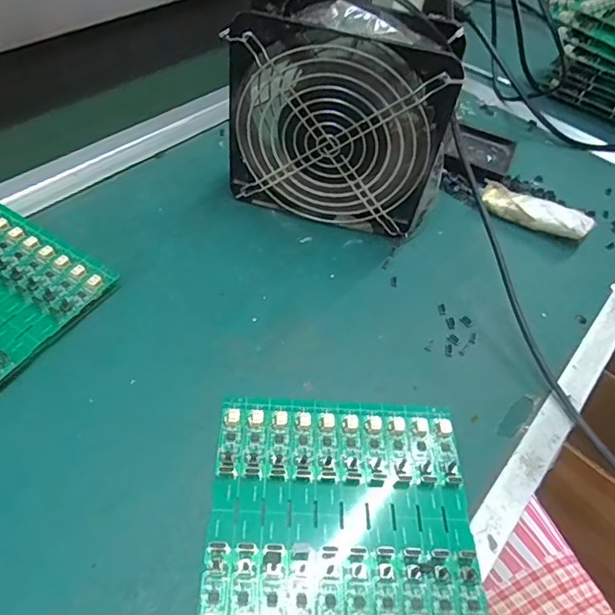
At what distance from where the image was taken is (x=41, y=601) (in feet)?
0.78

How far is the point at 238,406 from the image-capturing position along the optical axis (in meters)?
0.31

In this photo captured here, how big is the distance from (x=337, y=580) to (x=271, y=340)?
14.9cm

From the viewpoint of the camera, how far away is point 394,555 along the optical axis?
266mm

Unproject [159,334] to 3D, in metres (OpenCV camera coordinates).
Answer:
(-0.098, 0.018, 0.337)

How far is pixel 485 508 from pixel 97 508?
21.3 centimetres

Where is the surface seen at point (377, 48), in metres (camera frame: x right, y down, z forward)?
(0.043, -0.160, 0.315)

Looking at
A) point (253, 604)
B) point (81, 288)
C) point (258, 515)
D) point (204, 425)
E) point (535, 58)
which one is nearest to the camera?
point (253, 604)

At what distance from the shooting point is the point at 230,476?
28.3cm

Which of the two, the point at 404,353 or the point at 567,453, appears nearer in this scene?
the point at 404,353

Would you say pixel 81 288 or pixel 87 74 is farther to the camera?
pixel 87 74

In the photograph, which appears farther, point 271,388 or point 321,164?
point 321,164

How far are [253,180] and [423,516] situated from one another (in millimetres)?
272

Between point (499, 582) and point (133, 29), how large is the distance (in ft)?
2.62

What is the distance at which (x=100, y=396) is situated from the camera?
1.009 feet

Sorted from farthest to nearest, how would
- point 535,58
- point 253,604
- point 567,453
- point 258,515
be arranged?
point 567,453
point 535,58
point 258,515
point 253,604

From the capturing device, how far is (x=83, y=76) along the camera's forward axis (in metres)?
0.72

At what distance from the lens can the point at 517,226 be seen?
1.460 feet

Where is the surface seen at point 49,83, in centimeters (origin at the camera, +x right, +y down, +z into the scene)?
(-35.9, -31.1, 70.2)

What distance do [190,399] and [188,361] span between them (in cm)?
2.7

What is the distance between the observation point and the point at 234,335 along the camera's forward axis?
34.3cm

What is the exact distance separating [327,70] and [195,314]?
183 mm

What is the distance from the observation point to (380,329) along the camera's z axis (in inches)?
14.33
